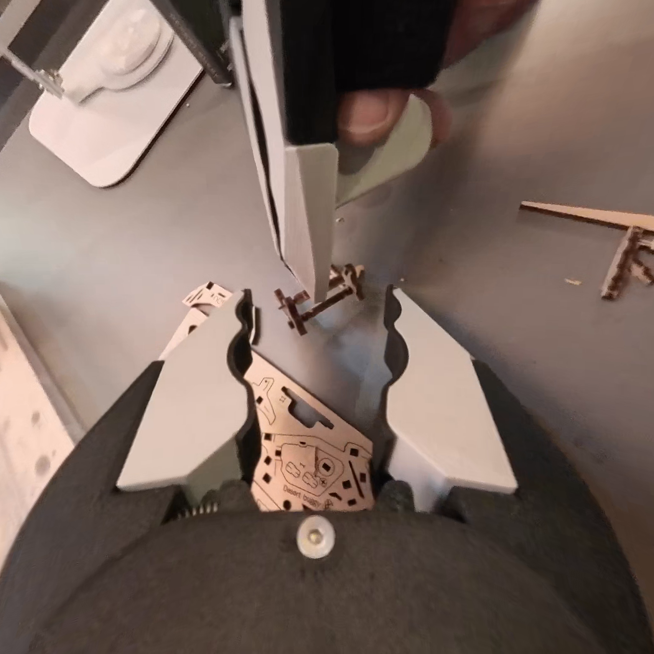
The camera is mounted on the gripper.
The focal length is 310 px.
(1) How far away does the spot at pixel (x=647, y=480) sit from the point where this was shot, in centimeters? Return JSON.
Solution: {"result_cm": 11.9}
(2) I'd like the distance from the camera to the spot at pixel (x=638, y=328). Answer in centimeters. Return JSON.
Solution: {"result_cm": 12.9}
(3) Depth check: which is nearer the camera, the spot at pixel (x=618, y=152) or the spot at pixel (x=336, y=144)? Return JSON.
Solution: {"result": "spot at pixel (x=336, y=144)"}
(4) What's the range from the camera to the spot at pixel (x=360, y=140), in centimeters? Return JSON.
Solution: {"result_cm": 8.9}
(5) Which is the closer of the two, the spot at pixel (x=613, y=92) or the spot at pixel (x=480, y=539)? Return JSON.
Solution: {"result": "spot at pixel (x=480, y=539)"}
